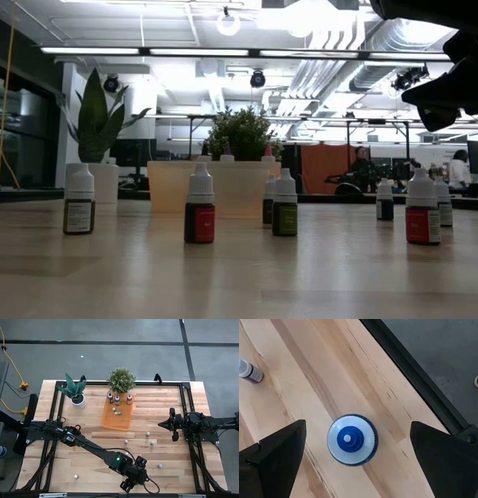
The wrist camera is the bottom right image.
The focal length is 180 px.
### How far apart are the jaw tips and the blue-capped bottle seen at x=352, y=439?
0.6 inches.

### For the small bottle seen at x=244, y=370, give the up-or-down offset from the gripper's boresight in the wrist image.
Up: 0.7 inches.

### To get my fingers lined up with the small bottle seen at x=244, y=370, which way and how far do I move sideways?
Left: 4.7 inches.

